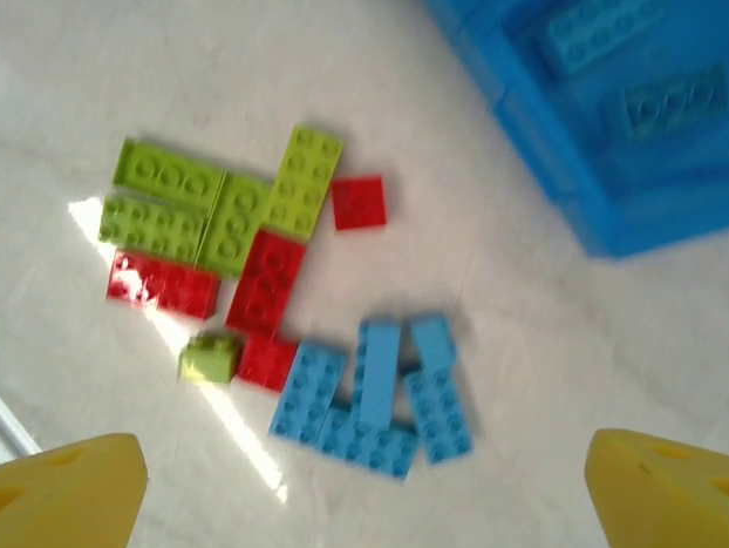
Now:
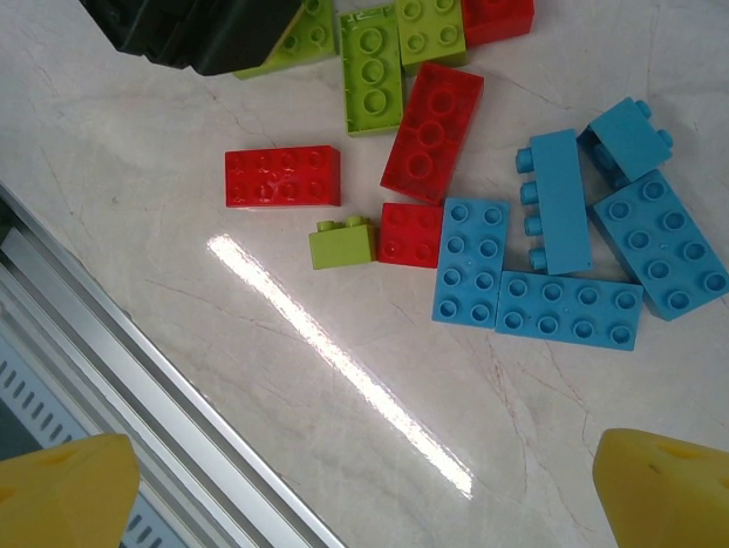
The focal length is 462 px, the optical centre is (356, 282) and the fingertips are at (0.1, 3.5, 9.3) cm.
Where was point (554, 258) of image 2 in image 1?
[365, 414]
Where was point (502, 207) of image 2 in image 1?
[340, 361]
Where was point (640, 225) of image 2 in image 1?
[428, 399]
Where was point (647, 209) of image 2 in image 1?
[434, 390]
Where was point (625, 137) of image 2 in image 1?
[431, 341]
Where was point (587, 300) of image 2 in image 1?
[382, 443]
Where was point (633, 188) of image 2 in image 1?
[429, 374]
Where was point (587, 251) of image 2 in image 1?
[388, 415]
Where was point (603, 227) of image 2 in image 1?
[406, 392]
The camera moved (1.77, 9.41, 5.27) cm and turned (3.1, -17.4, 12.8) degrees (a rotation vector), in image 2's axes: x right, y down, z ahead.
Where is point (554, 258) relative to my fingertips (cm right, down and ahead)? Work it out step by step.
In image 1: (365, 414)
Lens distortion: small
Without the rotation = (365, 414) rotated by (-3.1, 17.4, -12.8) degrees = (547, 429)
Parallax in y = 429 - 258 = 171 px
Pixels from centre = 429 - 282 = 147 px
Depth = (focal length * move down - pixels from centre * move ahead) / parallax = (462 * 9.41 - 147 * 5.27) / 171 = (4347.42 - 774.69) / 171 = 3572.73 / 171 = 20.9 cm
Right of the camera = (x - centre x) * depth / focal length = (554 - 356) * 20.9 / 462 = 9.0 cm
Down from the camera = (y - centre y) * depth / focal length = (258 - 282) * 20.9 / 462 = -1.1 cm
From the fingertips = (right, down, depth) - fingertips = (9.0, -1.1, 20.9) - (0.1, 3.5, 9.3) = (8.9, -4.6, 11.6) cm
Would closing now pinch that exact spot? no
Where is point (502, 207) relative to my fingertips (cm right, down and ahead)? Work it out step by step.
In image 1: (340, 361)
Lens distortion: small
Without the rotation = (340, 361) rotated by (-3.1, 17.4, -12.8) degrees = (505, 376)
Parallax in y = 376 - 207 = 169 px
Pixels from centre = 376 - 282 = 94 px
Depth = (focal length * move down - pixels from centre * move ahead) / parallax = (462 * 9.41 - 94 * 5.27) / 169 = (4347.42 - 495.38) / 169 = 3852.04 / 169 = 22.8 cm
Right of the camera = (x - centre x) * depth / focal length = (502 - 356) * 22.8 / 462 = 7.2 cm
Down from the camera = (y - centre y) * depth / focal length = (207 - 282) * 22.8 / 462 = -3.7 cm
From the fingertips = (right, down, depth) - fingertips = (7.2, -3.7, 22.8) - (0.1, 3.5, 9.3) = (7.1, -7.2, 13.5) cm
Would closing now pinch that exact spot? no
